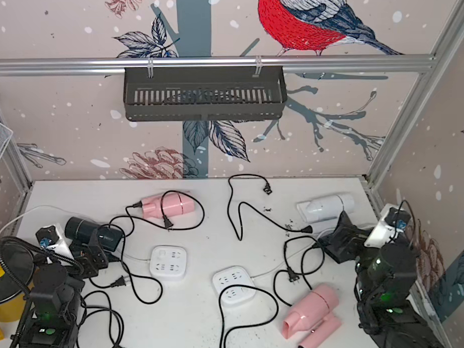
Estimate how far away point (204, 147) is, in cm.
119.3
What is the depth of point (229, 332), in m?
0.879
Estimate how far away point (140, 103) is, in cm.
94.0
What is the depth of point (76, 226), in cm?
102.8
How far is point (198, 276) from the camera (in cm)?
99.1
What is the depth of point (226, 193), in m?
1.194
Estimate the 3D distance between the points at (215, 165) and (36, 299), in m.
0.793
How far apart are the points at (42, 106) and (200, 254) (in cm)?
62.8
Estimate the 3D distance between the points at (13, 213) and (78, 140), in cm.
33.3
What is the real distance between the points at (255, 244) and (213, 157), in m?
0.330
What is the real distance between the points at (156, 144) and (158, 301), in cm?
50.9
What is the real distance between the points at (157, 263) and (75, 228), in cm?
25.7
